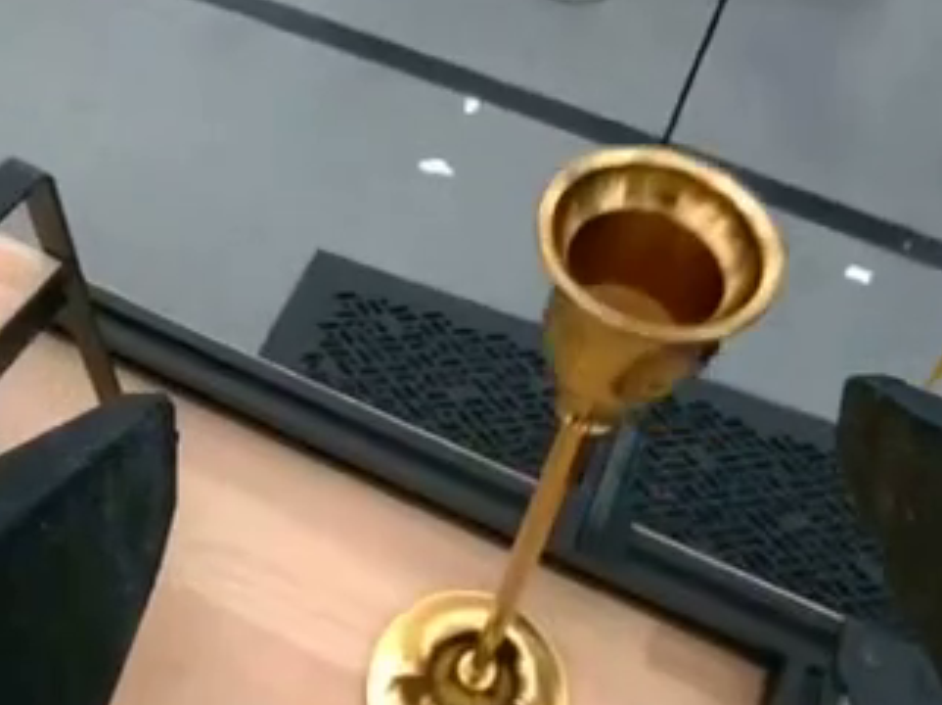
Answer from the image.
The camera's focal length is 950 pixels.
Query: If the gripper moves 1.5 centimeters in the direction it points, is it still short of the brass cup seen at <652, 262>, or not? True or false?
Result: true
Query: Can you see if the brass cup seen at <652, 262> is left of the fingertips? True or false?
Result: false
